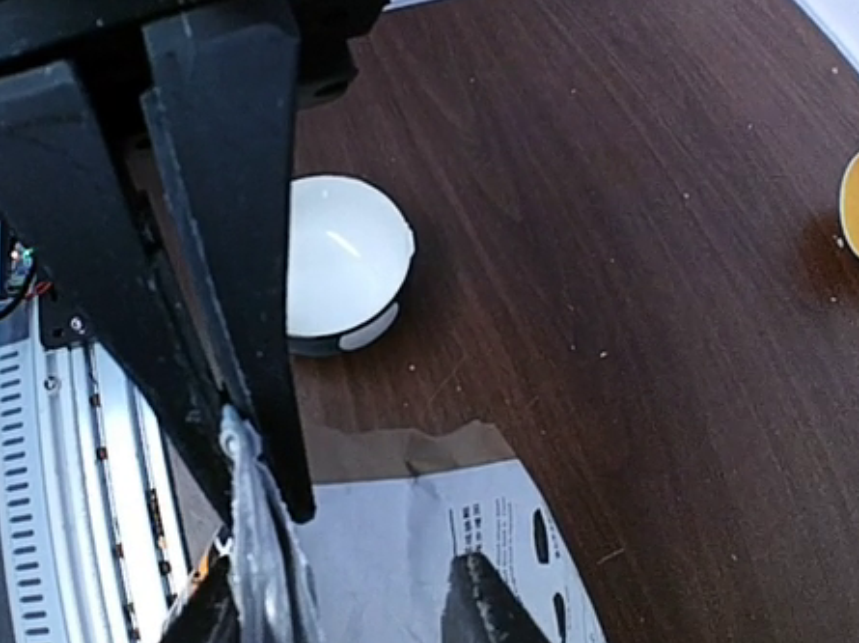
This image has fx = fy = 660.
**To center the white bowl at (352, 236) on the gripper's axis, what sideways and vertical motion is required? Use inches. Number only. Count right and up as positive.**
(0.2, -3.6)

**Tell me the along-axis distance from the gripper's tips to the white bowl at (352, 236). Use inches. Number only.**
13.3

